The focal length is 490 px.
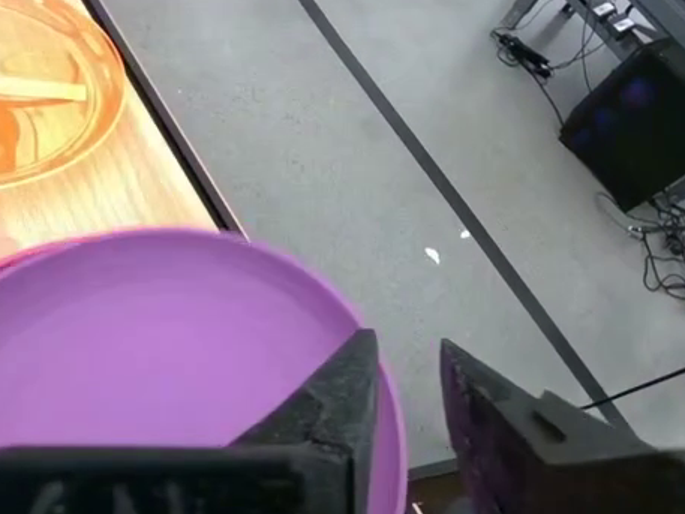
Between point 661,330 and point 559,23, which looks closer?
point 661,330

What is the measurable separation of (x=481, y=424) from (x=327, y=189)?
1.44 metres

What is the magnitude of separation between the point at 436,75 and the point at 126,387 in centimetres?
198.0

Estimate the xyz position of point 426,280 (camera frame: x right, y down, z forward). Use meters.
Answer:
(0.253, 0.072, 1.459)

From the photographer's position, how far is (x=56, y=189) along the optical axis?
25.2cm

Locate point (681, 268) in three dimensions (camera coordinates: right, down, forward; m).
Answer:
(1.388, 0.049, 1.944)

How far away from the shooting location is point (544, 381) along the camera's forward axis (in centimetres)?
144.4

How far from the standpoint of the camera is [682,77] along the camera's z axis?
5.544ft

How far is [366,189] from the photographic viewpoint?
60.90 inches

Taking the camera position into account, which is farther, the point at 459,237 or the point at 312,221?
the point at 459,237

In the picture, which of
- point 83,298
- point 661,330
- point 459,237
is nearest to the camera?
point 83,298

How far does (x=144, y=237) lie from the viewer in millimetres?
226

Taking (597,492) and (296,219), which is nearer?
(597,492)

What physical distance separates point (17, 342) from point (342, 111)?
1569mm

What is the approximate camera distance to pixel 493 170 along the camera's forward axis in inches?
71.45

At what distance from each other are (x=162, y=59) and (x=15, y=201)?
57.08 inches

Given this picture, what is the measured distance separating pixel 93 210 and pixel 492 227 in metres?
1.55

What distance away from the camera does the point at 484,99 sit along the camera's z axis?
2011 millimetres

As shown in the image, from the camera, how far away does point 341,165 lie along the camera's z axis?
1556 mm

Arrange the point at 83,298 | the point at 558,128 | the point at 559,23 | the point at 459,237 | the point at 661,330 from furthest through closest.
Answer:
the point at 559,23 > the point at 558,128 > the point at 661,330 > the point at 459,237 > the point at 83,298

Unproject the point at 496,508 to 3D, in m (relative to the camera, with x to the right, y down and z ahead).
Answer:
(0.024, 0.038, 0.073)

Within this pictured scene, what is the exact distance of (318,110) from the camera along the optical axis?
1.64 metres

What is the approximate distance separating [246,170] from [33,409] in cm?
126.9
